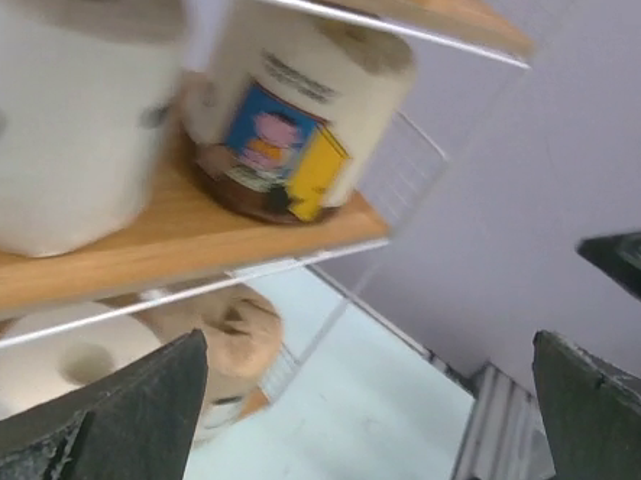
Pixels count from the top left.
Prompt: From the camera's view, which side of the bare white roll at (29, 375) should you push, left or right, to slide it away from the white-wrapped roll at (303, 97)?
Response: right

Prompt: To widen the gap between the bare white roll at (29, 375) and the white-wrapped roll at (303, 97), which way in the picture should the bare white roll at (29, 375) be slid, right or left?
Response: left

